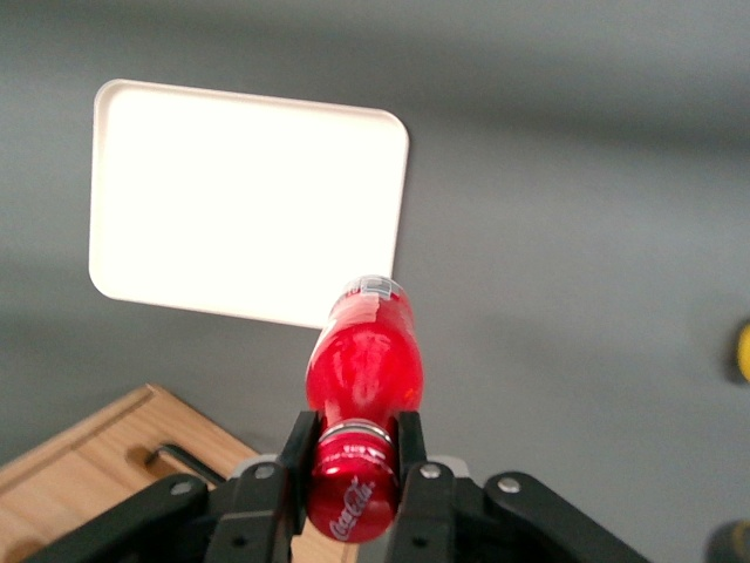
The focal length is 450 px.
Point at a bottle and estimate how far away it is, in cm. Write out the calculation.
Pixel: (366, 378)
Edge pixels: (312, 409), (416, 409)
Span in the image = 416 - 312 = 104 px
Real span ~ 3.9 cm
Distance = focal length * real span / span in the image = 450 * 3.9 / 104 = 16.9 cm
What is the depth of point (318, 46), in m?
0.519
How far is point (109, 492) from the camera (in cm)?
43.1
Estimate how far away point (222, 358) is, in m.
0.582
